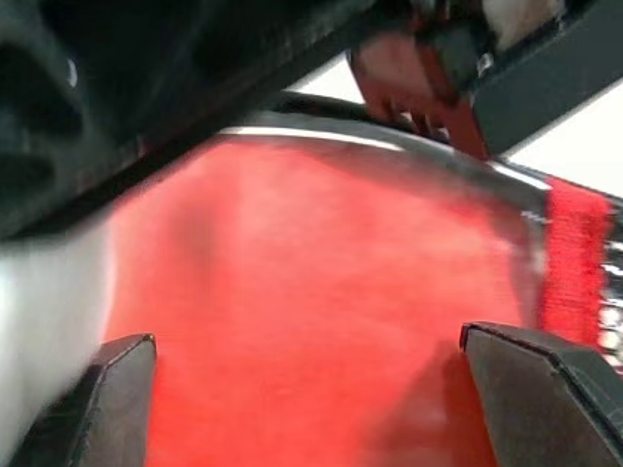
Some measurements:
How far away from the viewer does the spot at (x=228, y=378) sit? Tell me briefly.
I'd estimate 104 mm.

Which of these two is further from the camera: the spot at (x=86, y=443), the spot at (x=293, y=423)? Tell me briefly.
The spot at (x=293, y=423) is farther.

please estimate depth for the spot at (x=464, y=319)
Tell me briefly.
Around 114 mm.

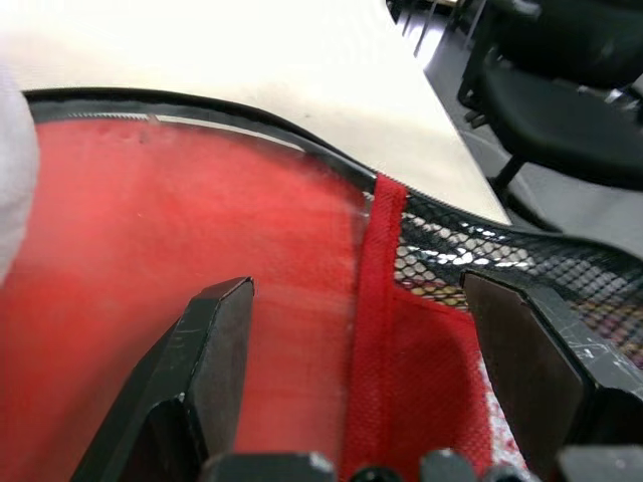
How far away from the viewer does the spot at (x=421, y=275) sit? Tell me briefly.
I'd estimate 119 mm.

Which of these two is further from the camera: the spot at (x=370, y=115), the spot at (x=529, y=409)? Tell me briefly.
The spot at (x=370, y=115) is farther.

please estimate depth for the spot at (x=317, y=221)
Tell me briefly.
Around 129 mm.

